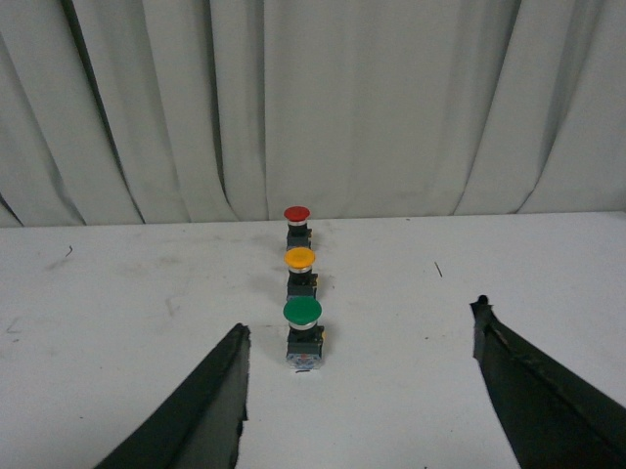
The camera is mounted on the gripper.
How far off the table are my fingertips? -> 268mm
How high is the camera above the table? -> 340mm
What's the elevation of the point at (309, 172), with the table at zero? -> 99mm
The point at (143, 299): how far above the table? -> 0mm
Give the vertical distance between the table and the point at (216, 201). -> 48mm
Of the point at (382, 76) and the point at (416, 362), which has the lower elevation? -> the point at (416, 362)
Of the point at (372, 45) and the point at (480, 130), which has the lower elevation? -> the point at (480, 130)
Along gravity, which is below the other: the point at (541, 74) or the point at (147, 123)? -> the point at (147, 123)
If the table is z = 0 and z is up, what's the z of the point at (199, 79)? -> 250mm
